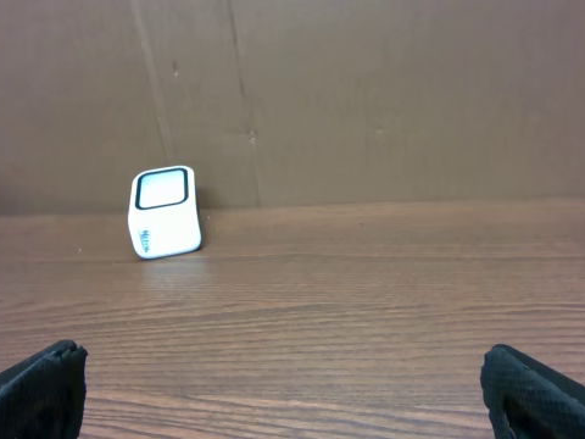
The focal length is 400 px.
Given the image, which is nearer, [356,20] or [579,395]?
[579,395]

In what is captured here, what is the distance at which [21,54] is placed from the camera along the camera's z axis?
0.616m

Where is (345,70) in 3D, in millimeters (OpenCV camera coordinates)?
(74, -208, 549)

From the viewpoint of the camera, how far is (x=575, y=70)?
0.504 m

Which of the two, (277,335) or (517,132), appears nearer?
(277,335)

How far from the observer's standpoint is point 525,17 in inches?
19.23

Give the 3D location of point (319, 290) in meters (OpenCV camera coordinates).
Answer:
(0.030, 0.078, 0.431)

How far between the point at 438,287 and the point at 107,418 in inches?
12.88

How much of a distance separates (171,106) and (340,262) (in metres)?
0.361

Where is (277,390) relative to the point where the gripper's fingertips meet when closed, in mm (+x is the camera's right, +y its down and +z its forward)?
(-12, 103, 222)

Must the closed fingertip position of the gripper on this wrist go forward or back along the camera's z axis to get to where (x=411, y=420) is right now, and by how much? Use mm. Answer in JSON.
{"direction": "forward", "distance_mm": 186}

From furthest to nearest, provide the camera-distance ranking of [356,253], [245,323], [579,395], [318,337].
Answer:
[356,253] → [245,323] → [318,337] → [579,395]

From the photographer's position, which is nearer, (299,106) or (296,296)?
(296,296)

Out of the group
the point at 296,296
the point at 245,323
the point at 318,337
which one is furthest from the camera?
the point at 296,296

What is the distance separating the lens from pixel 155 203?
534 millimetres

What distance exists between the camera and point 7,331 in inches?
16.72

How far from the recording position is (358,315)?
0.389 meters

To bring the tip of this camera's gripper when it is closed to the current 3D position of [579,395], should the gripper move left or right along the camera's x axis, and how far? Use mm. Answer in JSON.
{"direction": "right", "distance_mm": 49}

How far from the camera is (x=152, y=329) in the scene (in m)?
0.401

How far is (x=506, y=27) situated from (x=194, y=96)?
43.8cm

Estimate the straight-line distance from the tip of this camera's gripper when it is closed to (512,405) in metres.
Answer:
0.048

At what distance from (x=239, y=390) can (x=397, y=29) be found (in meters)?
0.472

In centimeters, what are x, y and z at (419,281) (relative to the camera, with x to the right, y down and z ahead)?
(13.8, 6.7, 42.8)

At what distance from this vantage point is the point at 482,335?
0.347 meters

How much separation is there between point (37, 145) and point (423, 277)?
2.191 feet

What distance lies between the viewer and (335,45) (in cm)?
53.7

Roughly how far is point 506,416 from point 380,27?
0.530 meters
